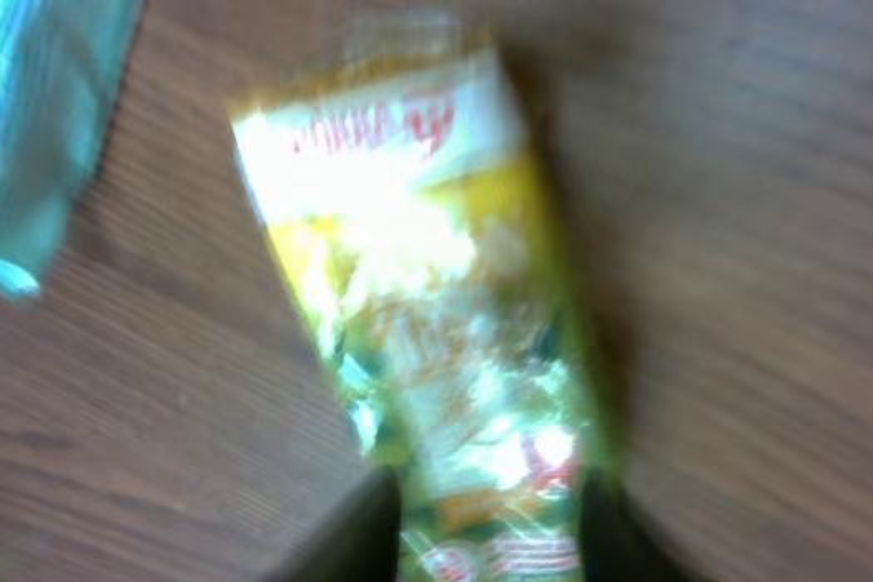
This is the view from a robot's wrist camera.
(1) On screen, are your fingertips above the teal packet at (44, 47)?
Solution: no
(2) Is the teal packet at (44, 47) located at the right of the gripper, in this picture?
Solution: no
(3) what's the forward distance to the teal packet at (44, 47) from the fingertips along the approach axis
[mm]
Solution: roughly 74 millimeters
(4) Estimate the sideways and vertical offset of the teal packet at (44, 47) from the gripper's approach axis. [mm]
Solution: 110 millimeters to the left, 72 millimeters up
